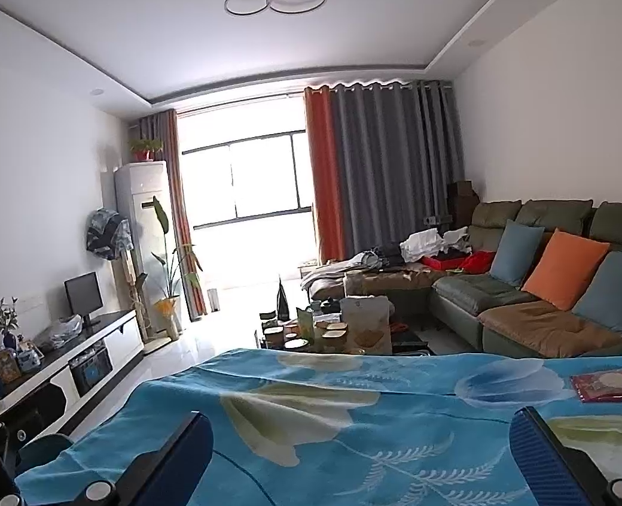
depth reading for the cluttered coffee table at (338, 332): 110 cm.
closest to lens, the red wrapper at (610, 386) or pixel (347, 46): The red wrapper at (610, 386).
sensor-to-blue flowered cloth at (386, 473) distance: 22 cm.
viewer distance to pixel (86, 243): 269 cm.
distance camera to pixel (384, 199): 368 cm.
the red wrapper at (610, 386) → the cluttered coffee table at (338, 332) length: 89 cm.
